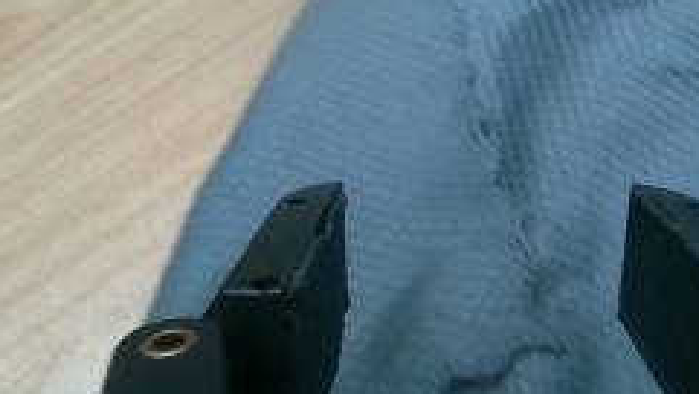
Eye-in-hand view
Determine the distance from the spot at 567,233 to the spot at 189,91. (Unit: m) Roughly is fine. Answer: Estimated: 0.09 m.
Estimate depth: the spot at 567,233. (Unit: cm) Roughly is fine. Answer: About 11 cm from the camera.
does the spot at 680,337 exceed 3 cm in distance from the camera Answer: Yep.
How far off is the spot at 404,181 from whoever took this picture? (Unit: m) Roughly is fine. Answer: Close to 0.13 m.
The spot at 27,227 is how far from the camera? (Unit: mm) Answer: Its depth is about 142 mm.
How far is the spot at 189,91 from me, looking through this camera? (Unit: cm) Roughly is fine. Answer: 16 cm from the camera.
